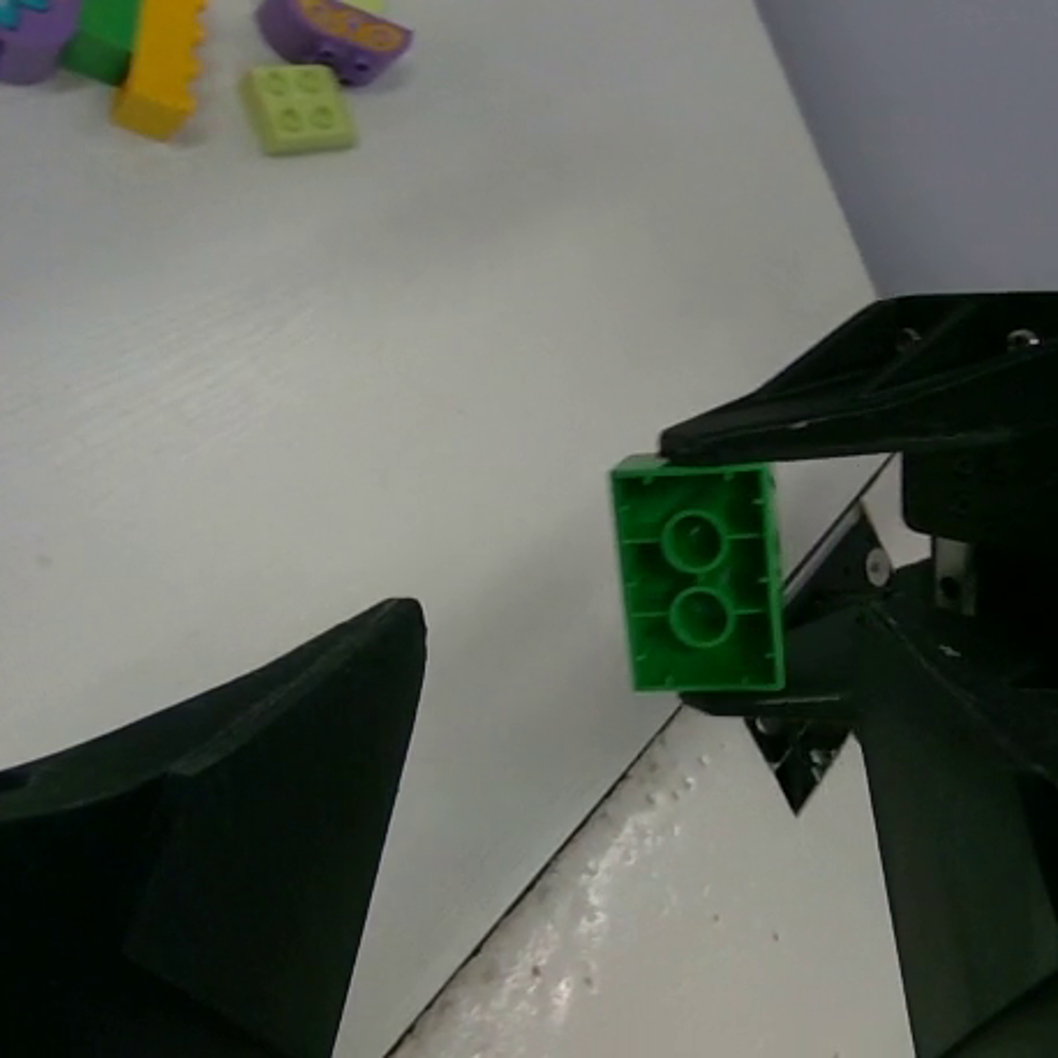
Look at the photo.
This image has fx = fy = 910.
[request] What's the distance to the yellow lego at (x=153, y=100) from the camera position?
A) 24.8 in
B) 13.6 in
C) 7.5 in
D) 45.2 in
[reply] B
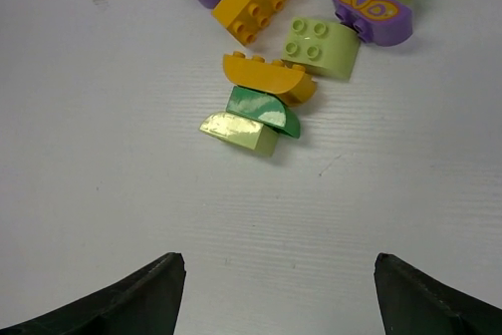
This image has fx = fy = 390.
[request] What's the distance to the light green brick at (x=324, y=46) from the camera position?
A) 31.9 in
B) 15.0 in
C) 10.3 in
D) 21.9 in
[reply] C
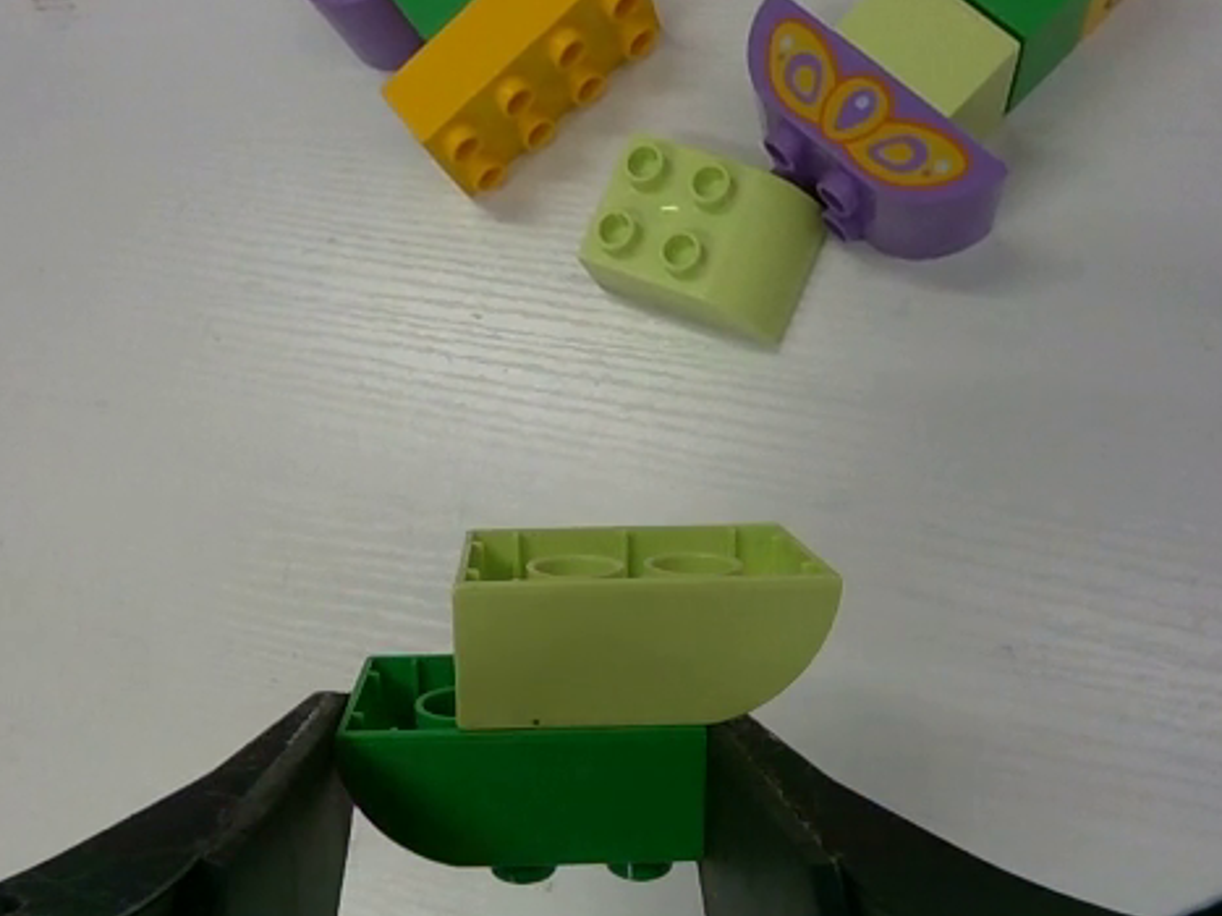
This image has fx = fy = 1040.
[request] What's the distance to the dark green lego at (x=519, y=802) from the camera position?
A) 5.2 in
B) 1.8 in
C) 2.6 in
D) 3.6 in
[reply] A
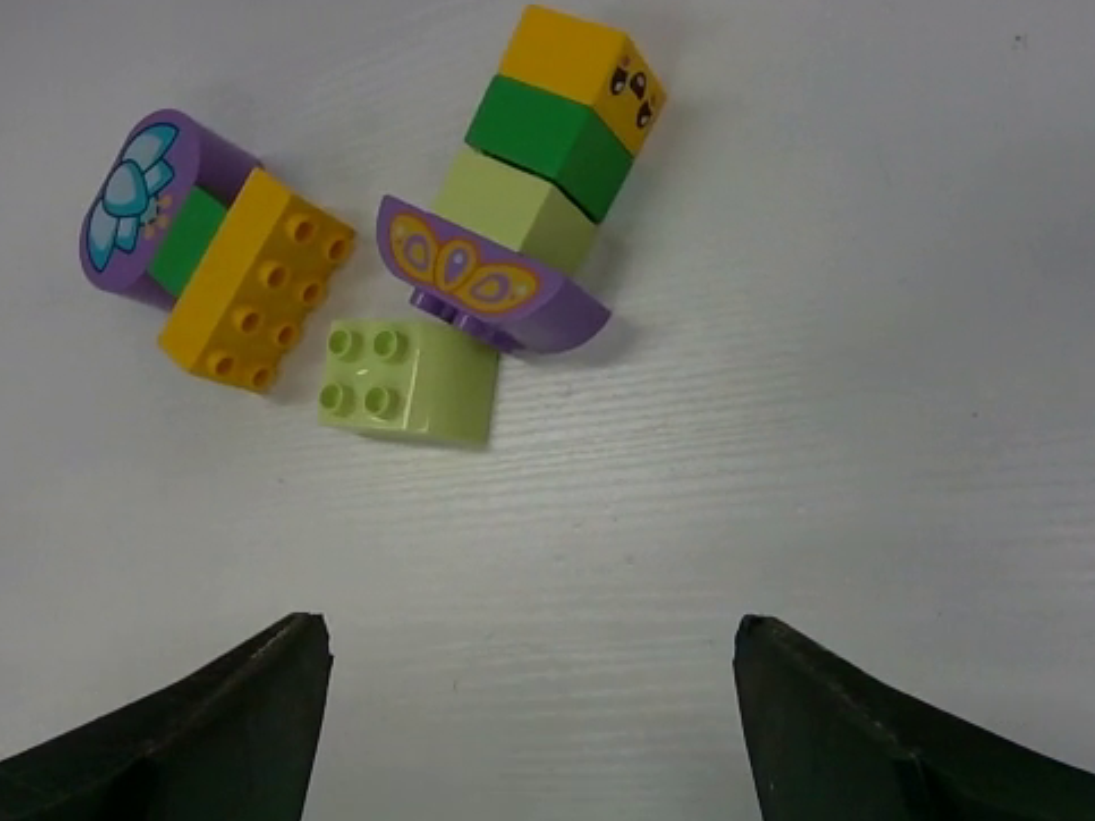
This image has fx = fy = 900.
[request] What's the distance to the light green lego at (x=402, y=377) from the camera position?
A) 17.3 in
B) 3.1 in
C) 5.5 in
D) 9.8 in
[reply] D
